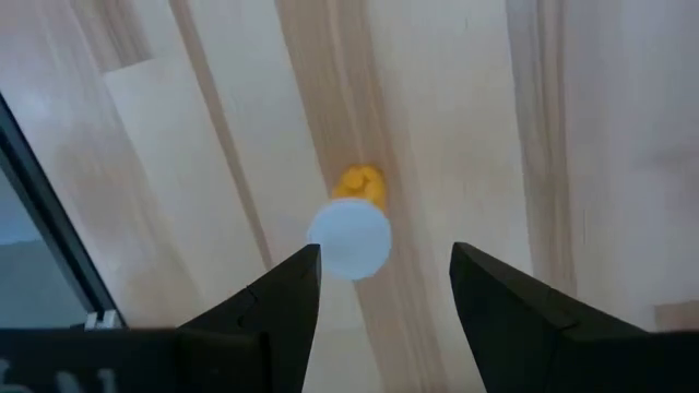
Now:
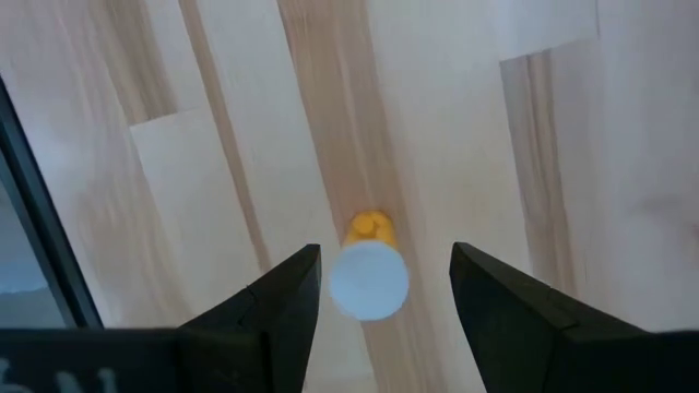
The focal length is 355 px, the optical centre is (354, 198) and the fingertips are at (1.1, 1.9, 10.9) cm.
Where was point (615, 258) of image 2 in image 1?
[616, 215]
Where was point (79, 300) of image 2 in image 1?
[79, 263]
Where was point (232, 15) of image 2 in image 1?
out of view
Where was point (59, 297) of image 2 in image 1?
[62, 264]
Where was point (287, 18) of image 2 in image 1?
out of view
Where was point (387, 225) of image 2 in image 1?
[377, 179]
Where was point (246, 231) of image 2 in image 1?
[232, 184]
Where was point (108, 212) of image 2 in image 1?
[91, 162]
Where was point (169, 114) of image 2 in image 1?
[143, 60]
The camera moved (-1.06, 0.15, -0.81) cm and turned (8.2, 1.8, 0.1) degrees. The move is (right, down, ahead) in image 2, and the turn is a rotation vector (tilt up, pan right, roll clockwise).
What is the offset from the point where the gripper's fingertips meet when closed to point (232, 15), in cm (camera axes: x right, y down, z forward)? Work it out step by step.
Same point in image 1: out of view, so can't triangulate
Depth by eye: about 15.9 cm
Right of the camera: about -5.6 cm
Down from the camera: about -8.3 cm
Offset = (right, down, depth) - fingertips = (-5.6, -8.3, 15.9) - (1.1, 1.9, 10.9) = (-6.7, -10.2, 5.0) cm
Between the fingers? no
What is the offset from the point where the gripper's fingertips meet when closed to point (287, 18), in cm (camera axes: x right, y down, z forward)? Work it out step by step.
Same point in image 1: out of view, so can't triangulate
Depth by eye: about 15.7 cm
Right of the camera = (x - centre x) * depth / focal length = (287 - 354) * 15.7 / 355 = -3.0 cm
Down from the camera = (y - centre y) * depth / focal length = (18 - 198) * 15.7 / 355 = -8.0 cm
Offset = (right, down, depth) - fingertips = (-3.0, -8.0, 15.7) - (1.1, 1.9, 10.9) = (-4.1, -9.9, 4.8) cm
Between the fingers? no
